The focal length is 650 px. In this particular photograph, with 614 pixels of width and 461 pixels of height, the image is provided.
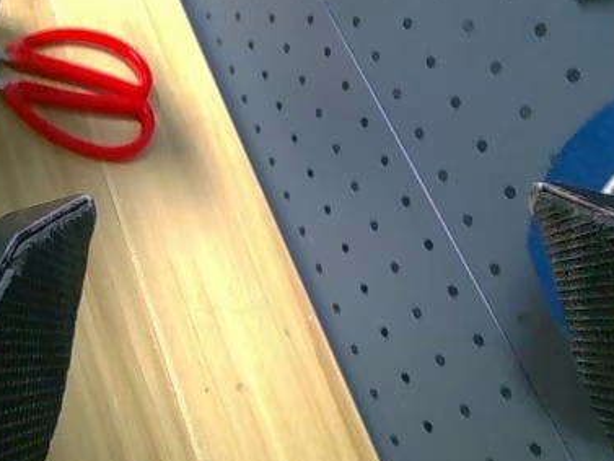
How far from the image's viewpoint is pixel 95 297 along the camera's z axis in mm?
288

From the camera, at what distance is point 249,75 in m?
0.400

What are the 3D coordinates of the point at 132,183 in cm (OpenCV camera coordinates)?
(-9.3, -2.5, 33.6)

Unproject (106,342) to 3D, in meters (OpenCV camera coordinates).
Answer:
(-0.088, 0.049, 0.280)

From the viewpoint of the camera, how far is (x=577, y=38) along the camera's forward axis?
25.2cm

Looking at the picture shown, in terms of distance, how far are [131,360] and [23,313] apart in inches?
8.69

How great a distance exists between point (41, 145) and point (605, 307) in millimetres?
287

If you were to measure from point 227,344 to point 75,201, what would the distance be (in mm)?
233

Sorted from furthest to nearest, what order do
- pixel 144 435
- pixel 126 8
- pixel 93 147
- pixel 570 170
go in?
pixel 126 8
pixel 93 147
pixel 144 435
pixel 570 170

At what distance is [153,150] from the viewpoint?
0.356 meters

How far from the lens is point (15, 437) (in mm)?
71

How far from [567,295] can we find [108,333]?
22.5cm

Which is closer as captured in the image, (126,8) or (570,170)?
(570,170)

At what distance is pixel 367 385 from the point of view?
0.356 metres

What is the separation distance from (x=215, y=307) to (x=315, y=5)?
0.571 feet

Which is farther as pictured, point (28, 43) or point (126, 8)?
point (126, 8)

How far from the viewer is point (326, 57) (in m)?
0.351

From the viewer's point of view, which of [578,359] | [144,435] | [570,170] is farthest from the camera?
[144,435]

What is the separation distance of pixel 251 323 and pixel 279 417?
48mm

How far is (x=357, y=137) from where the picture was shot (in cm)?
34.3

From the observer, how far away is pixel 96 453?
0.833 ft

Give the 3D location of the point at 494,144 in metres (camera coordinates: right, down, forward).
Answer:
(0.081, -0.038, 0.285)
